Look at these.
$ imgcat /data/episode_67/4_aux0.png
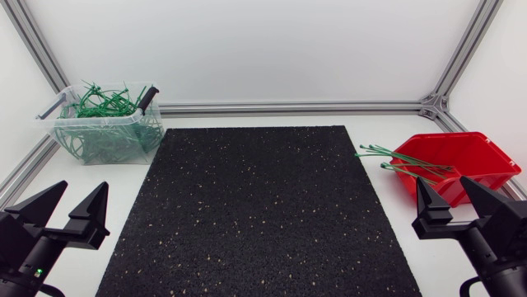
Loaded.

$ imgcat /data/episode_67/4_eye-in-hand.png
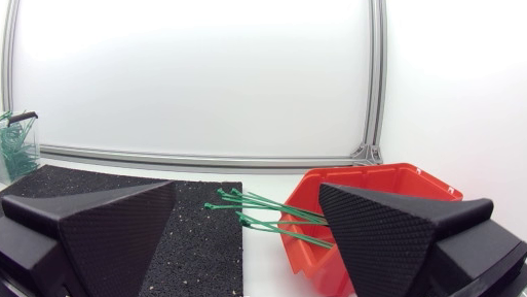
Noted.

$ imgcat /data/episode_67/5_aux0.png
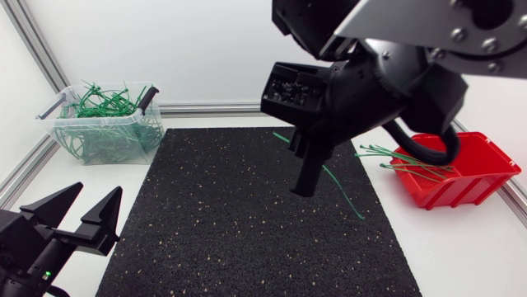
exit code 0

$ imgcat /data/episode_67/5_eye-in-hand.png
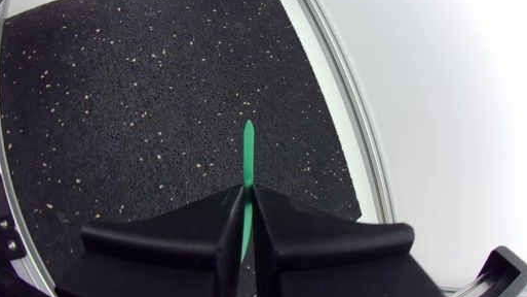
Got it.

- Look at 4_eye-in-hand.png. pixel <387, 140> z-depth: 22.8 in
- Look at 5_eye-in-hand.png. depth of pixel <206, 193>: 13.0 in
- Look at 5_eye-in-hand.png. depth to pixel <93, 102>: 10.1 in
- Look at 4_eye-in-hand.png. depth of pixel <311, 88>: 24.0 in
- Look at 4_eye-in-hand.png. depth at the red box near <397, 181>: 13.8 in
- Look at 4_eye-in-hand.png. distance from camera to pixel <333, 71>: 23.6 in
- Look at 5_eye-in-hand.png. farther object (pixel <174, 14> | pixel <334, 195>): pixel <334, 195>
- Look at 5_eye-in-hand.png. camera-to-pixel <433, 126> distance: 16.5 in
